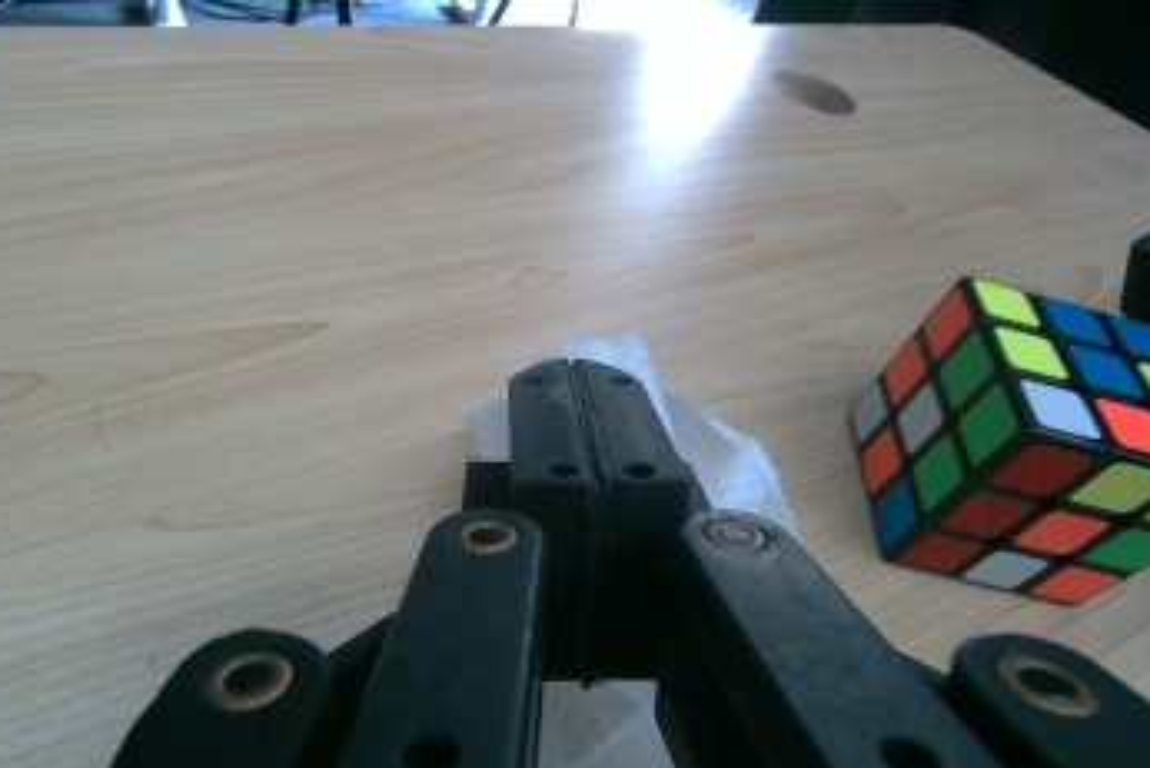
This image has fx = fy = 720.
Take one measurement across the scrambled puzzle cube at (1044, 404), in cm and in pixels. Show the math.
Actual span ≈ 7.5 cm
Edges: (999, 585), (1070, 304)
Apparent span = sqrt((1070 - 999)^2 + (585 - 304)^2) = 290 px
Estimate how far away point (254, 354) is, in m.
0.198
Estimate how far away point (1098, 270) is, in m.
0.326
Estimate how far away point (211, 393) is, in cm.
18.7
